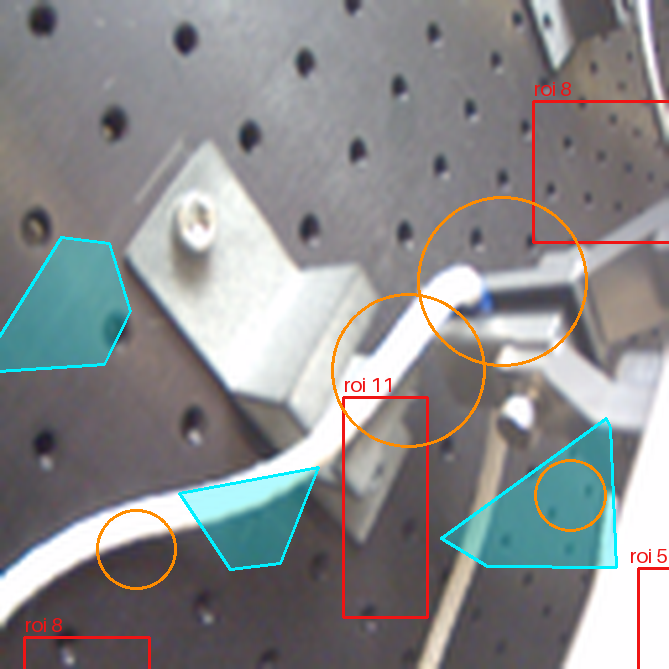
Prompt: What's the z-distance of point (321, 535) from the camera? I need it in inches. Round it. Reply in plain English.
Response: Point (321, 535) sits 6 inches from the camera.

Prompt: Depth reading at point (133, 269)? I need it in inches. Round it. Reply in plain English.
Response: Point (133, 269) lies at roughly 5 inches from the camera.

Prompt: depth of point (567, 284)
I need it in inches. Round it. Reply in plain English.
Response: Looking through the camera, point (567, 284) is about 4 inches away.

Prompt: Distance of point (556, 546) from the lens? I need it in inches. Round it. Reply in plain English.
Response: Judging by eye, point (556, 546) is 9 inches from the camera.

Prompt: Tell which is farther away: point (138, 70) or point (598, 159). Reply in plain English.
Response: For point (138, 70) versus point (598, 159), the deeper object is point (598, 159).

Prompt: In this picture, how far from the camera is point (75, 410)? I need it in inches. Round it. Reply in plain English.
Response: The distance from the camera to point (75, 410) is 4 inches.

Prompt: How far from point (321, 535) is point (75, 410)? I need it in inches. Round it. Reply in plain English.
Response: The straight-line distance between point (75, 410) and point (321, 535) is 3 inches.

